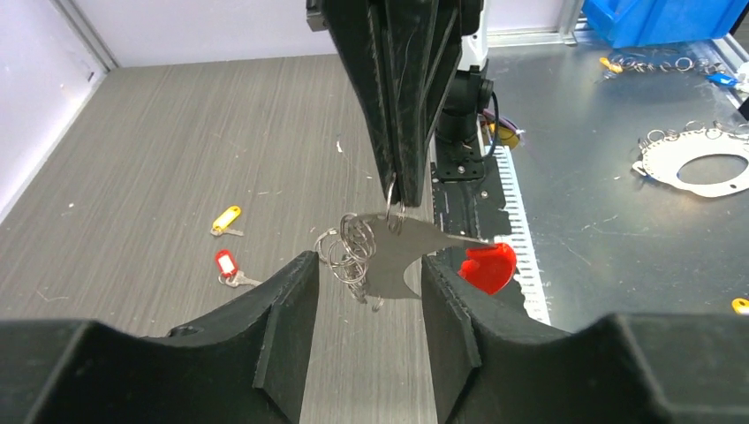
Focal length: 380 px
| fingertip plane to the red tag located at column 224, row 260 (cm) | 21 |
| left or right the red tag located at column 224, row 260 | left |
